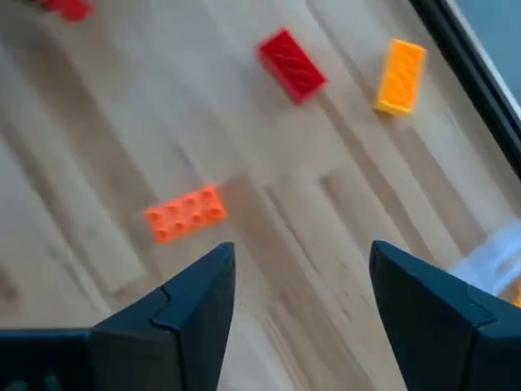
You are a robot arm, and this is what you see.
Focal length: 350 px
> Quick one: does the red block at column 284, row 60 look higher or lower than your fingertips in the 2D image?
Higher
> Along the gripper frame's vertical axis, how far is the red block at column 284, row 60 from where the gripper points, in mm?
60mm up
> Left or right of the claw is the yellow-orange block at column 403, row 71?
Right
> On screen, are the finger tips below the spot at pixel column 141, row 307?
No
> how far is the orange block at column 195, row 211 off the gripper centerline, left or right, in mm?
78mm left
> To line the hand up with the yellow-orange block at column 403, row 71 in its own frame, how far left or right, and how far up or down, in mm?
111mm right / 51mm up
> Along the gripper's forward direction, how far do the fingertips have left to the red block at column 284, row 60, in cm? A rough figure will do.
Roughly 25cm
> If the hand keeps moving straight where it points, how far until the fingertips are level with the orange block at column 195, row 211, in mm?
Roughly 185mm
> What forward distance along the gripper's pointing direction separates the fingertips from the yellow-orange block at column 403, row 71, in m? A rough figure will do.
Roughly 0.26m
